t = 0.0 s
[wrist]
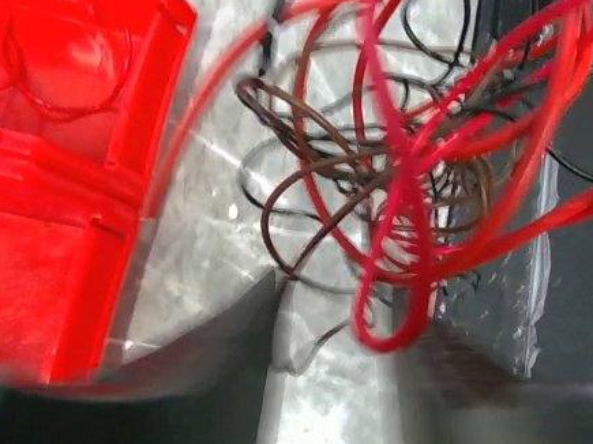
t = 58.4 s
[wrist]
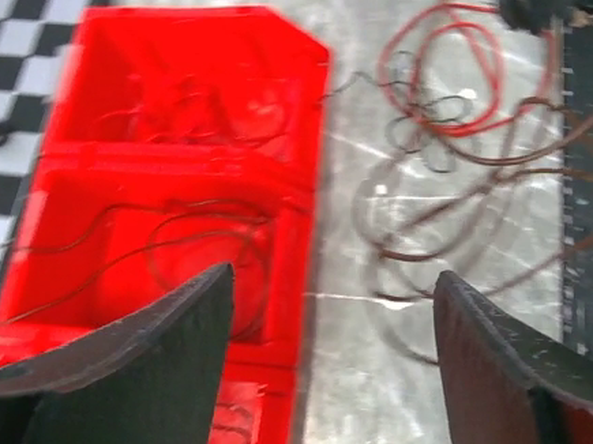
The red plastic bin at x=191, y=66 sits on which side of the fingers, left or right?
Left
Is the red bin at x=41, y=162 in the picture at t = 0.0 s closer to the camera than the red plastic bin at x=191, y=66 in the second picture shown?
Yes
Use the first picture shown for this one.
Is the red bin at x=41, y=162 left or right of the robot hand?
Left
